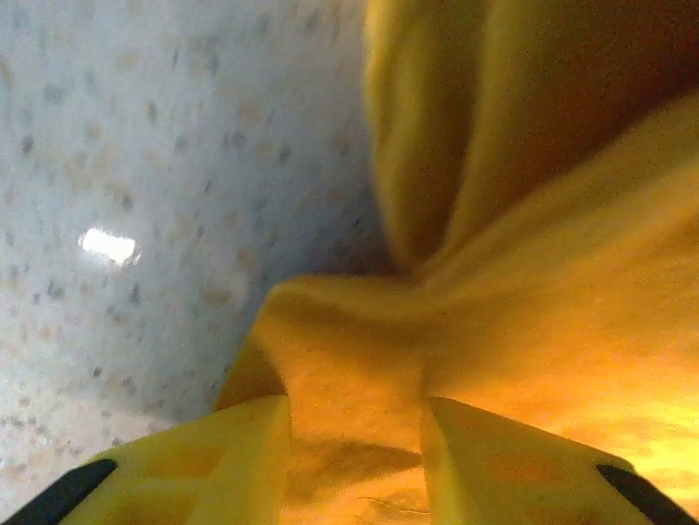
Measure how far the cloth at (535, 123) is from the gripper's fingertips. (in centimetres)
6.9
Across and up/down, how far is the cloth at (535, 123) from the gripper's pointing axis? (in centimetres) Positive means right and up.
(3.0, 6.1)
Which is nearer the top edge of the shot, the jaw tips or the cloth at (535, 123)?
the cloth at (535, 123)
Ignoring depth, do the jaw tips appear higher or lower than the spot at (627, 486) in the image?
higher
